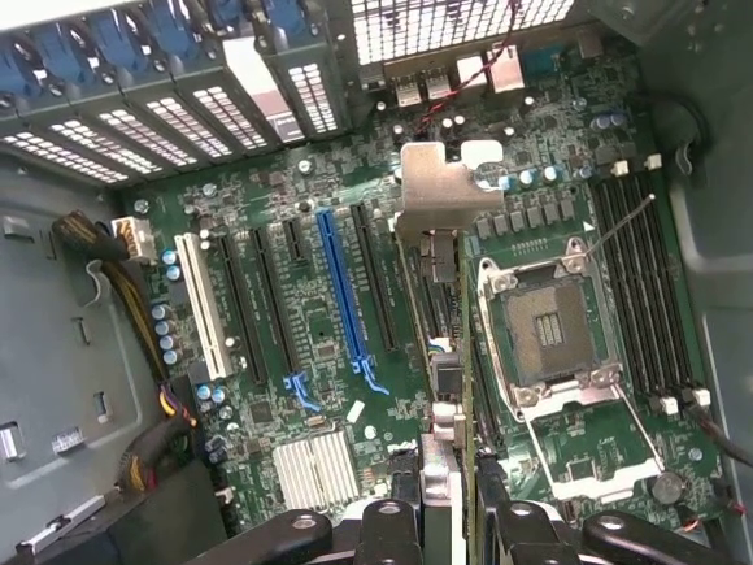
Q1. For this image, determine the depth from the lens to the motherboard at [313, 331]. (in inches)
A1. 12.1in

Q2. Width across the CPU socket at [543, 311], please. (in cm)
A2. 7.7cm

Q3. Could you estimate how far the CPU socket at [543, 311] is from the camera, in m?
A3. 0.311m

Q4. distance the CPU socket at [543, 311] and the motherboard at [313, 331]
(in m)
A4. 0.140m

